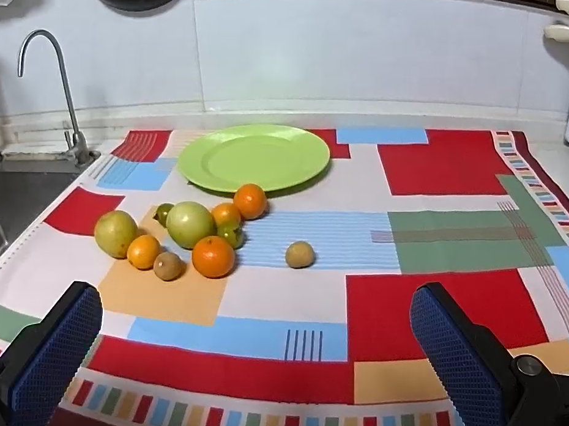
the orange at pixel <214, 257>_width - 4.1 centimetres.
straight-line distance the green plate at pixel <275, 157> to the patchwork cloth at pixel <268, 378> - 36.1 centimetres.
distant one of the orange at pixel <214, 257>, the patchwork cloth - The orange.
